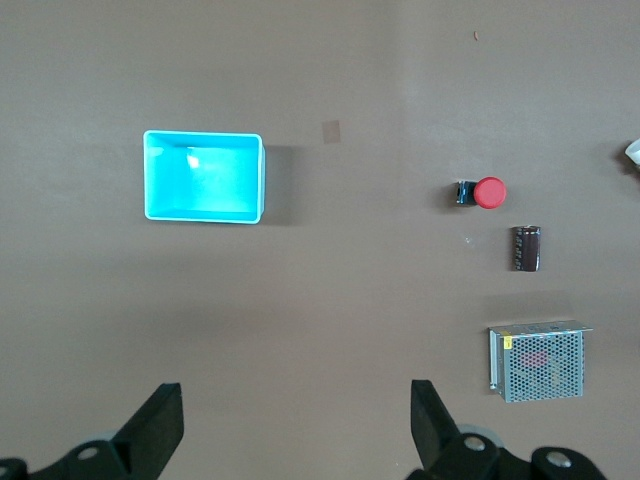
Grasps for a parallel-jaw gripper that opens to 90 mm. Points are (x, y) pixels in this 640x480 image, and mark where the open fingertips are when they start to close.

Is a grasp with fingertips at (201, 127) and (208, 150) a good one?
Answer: Yes

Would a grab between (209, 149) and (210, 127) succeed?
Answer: Yes

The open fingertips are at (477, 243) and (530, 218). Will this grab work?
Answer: No

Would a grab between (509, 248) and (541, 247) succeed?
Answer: Yes

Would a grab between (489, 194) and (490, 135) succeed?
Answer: No

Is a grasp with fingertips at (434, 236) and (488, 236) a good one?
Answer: No

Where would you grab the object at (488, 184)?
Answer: [[480, 216], [481, 170]]

